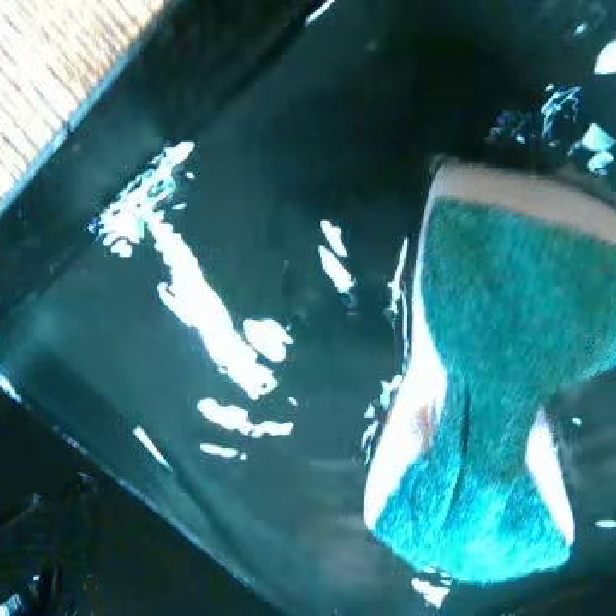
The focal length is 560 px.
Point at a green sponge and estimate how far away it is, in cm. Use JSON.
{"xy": [536, 325], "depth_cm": 10.4}
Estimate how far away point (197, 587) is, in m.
0.186
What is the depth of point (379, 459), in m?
0.133
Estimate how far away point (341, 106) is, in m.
0.115
